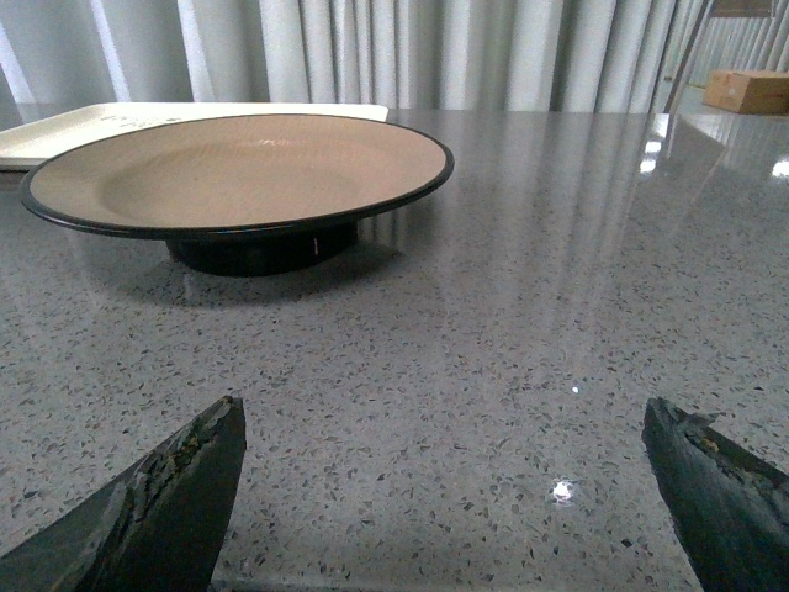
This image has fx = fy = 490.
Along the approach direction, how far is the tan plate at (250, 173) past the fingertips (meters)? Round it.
0.26 m more.
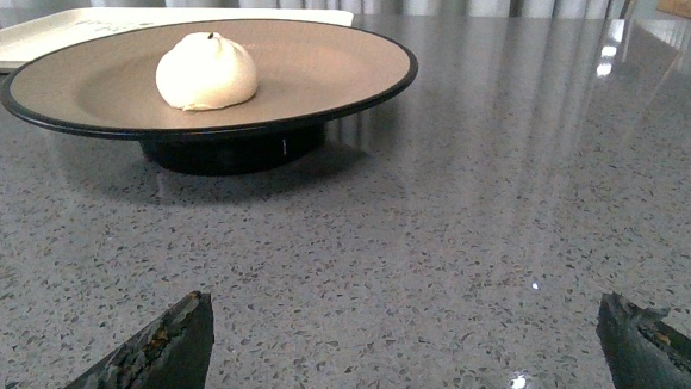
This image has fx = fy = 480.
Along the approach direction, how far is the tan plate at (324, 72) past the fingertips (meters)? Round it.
0.25 m more.
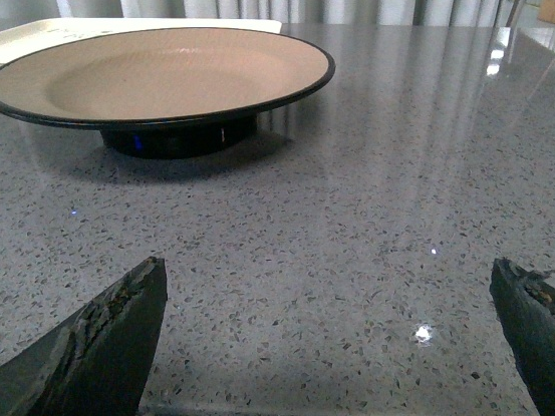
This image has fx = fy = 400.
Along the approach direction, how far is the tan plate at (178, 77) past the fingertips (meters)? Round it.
0.26 m more.
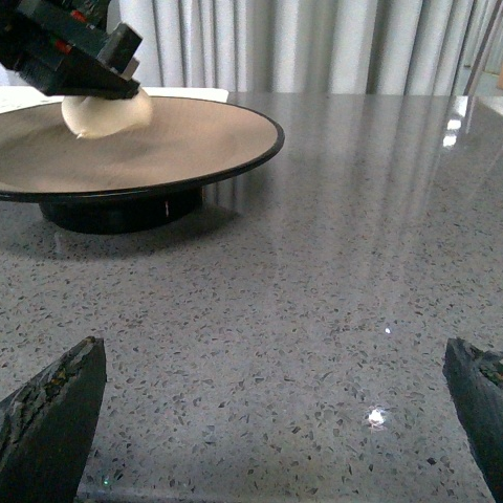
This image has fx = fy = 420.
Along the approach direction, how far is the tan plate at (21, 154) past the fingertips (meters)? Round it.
0.21 m more.
